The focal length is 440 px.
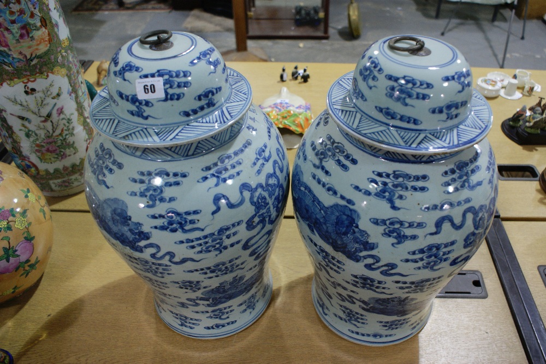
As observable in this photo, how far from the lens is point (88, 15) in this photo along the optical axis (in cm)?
404

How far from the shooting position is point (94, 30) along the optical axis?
3793 mm

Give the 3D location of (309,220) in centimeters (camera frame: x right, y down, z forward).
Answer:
(7, 7, 85)

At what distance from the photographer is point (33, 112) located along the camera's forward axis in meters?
1.28

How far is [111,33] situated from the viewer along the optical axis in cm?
375

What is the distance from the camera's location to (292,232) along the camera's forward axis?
4.52ft

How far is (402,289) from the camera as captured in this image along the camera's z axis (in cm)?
86

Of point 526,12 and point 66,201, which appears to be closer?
point 66,201

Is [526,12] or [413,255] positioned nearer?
[413,255]

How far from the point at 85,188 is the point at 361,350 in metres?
0.74

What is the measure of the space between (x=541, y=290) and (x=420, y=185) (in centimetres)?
72

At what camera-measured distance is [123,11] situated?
4141mm

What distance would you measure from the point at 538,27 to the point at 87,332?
4.06m

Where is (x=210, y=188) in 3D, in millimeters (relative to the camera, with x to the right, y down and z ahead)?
(-110, 11, 776)

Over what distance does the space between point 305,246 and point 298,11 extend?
10.1 feet

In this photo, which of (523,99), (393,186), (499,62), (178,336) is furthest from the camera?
(499,62)

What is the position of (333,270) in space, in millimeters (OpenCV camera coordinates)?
(125, 182, 900)

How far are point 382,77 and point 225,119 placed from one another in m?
0.27

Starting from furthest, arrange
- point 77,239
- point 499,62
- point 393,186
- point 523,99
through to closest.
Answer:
point 499,62 → point 523,99 → point 77,239 → point 393,186

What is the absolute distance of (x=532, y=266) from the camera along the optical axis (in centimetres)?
125

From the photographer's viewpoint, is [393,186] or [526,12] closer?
[393,186]

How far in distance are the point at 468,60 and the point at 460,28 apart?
0.74m

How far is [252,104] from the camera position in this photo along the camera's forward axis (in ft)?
3.09
